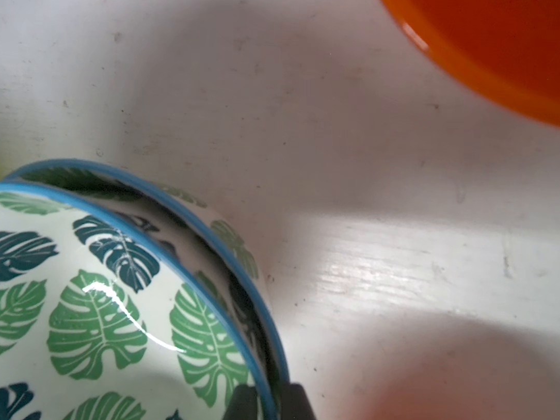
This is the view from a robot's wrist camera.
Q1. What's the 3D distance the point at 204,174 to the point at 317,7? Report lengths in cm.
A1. About 7.2 cm apart.

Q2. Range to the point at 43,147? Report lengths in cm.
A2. Around 15.9 cm.

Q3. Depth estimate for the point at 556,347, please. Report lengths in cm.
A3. Around 13.1 cm.

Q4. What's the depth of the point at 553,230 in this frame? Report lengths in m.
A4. 0.118 m from the camera.

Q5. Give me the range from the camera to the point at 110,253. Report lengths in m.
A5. Roughly 0.138 m.

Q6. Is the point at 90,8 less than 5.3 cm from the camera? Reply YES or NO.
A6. NO

